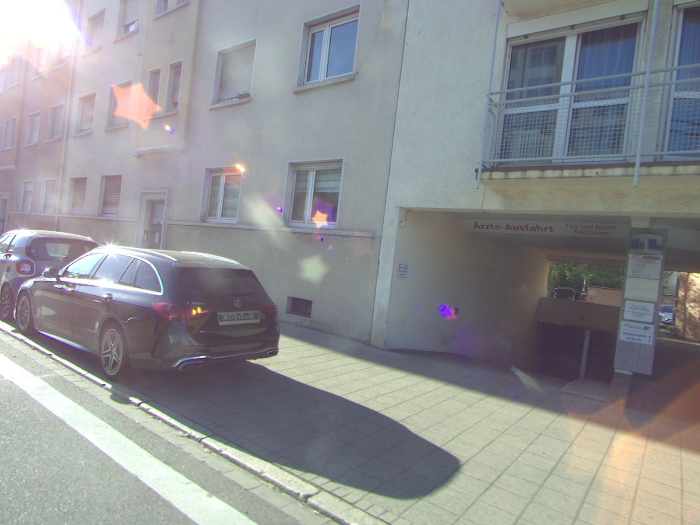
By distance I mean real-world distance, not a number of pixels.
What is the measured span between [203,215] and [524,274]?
10.4m

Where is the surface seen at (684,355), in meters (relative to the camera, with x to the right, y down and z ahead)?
(8.30, 2.23, 10.42)

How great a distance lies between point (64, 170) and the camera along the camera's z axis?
1819cm

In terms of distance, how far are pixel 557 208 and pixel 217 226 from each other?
825cm

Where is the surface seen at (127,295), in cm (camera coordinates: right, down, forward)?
(-253, 36, 499)

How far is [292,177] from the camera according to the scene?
33.0 feet

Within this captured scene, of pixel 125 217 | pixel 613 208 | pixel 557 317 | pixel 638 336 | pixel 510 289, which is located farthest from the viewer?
pixel 557 317

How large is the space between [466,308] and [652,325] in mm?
4488

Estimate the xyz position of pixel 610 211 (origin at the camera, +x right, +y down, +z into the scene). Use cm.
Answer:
(369, -70, 602)

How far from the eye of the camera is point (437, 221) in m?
9.25

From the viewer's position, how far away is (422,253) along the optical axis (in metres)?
8.86

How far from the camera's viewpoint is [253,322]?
5167 mm

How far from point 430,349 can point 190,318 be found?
20.2ft

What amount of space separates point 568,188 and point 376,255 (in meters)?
3.49

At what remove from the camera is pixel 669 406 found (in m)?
5.82

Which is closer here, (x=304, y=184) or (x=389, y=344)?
(x=389, y=344)

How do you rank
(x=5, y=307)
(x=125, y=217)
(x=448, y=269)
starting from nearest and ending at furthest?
1. (x=5, y=307)
2. (x=448, y=269)
3. (x=125, y=217)

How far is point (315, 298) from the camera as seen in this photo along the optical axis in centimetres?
920

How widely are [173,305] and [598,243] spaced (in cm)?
924

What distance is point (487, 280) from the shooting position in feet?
38.9

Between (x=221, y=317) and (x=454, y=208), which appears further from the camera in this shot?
(x=454, y=208)

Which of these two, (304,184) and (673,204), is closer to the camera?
(673,204)

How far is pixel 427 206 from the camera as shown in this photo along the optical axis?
7.72m
